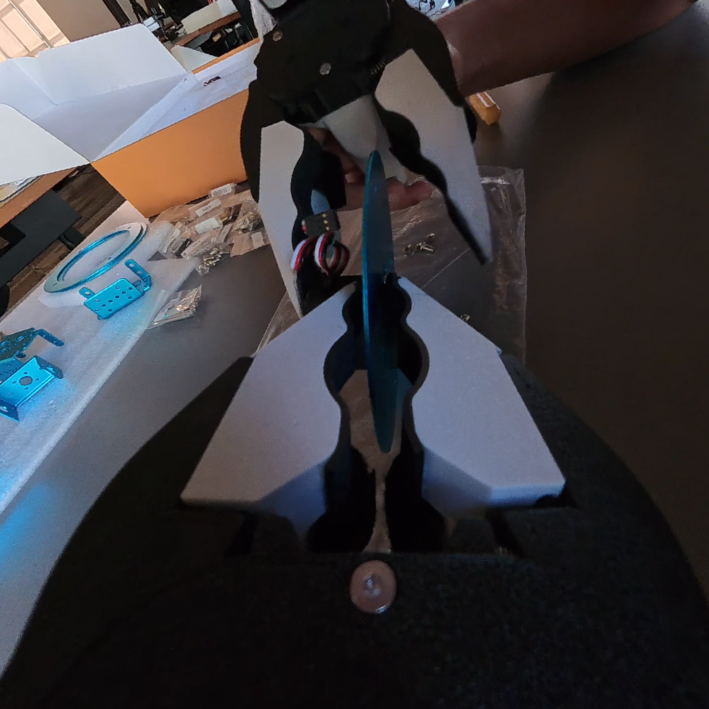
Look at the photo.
**what's the real distance point (91, 427) to point (545, 98)
(Unit: inches) Number only.**
17.8

**i need the depth for point (22, 343)
(Unit: inches) Number only.**
14.4

**When you look at this photo, can you tell me which of the two, point (91, 427) or point (632, 344), is positioned farther away from the camera that took it?**
point (91, 427)

**ok so point (254, 298) and point (452, 506), which one is further away from the camera in this shot**
point (254, 298)

**Point (632, 344) is how far from point (452, 506)? (Unit: inches) Number only.**
5.8

**In this picture, how far from the camera is point (545, 98)? (Unit: inches) Number only.**
12.2

**Tell me the distance from the viewpoint to point (534, 280). (Unit: inches) Number only.**
8.2

**Tell me the distance between point (254, 298) and point (22, 343). (Unit: inches) Number only.**
8.8

